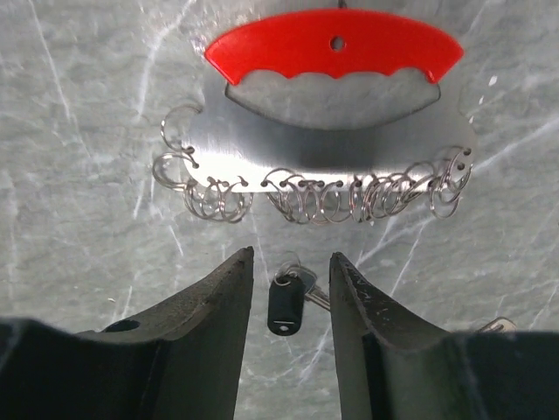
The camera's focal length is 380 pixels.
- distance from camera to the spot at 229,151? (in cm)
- Roughly 19.7 centimeters.
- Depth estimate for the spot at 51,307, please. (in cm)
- Roughly 25.0 centimeters.
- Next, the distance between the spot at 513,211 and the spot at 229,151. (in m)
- Roughly 0.164 meters.
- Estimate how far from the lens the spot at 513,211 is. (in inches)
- Roughly 8.2 inches.
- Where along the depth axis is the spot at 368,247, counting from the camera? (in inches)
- Roughly 8.7 inches.
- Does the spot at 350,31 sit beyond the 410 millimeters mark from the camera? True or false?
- False.
